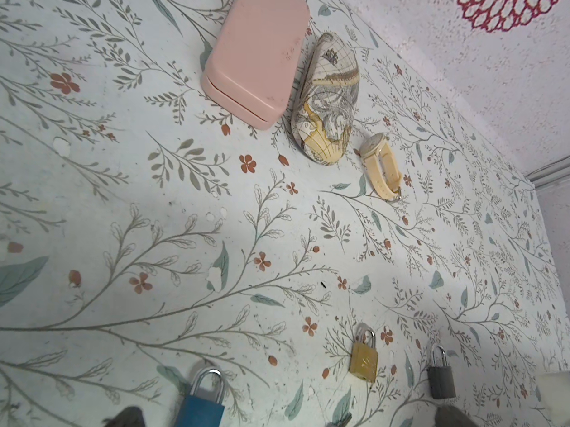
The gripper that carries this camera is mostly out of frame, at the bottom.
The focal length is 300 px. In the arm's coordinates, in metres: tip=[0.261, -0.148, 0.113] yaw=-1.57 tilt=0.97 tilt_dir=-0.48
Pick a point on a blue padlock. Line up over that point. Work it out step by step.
Blue padlock: pixel (198, 415)
Going straight down, the gripper lands at: (189, 400)
Error right in the picture ≈ 0.005 m
Error up in the picture ≈ -0.008 m
Picture right, in the arm's axes = (cos(yaw), sin(yaw)) = (cos(-1.57), sin(-1.57)) = (0.001, -1.000)
Picture up, in the arm's axes = (-sin(yaw), cos(yaw)) = (1.000, 0.001)
Move = error right × picture right + error up × picture up = 0.005 × (0.001, -1.000) + (-0.008) × (1.000, 0.001) = (-0.008, -0.005) m
New position = tip + move = (0.261, -0.148) + (-0.008, -0.005) = (0.253, -0.153) m
Distance to move = √((-0.008)² + (-0.005)²) = 0.009 m
Lined up before moving (within 0.02 m)? 0.009 < 0.02, so yes
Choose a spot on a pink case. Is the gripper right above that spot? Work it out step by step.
Pink case: pixel (256, 51)
Going straight down, the gripper lands at: (189, 400)
Error right in the picture ≈ 0.021 m
Error up in the picture ≈ 0.249 m
Picture right, in the arm's axes = (cos(yaw), sin(yaw)) = (cos(-1.57), sin(-1.57)) = (0.001, -1.000)
Picture up, in the arm's axes = (-sin(yaw), cos(yaw)) = (1.000, 0.001)
Move = error right × picture right + error up × picture up = 0.021 × (0.001, -1.000) + 0.249 × (1.000, 0.001) = (0.249, -0.021) m
New position = tip + move = (0.261, -0.148) + (0.249, -0.021) = (0.510, -0.169) m
Distance to move = √(0.249² + (-0.021)²) = 0.250 m
Lined up (within 0.02 m)? 0.250 ≥ 0.02, so no
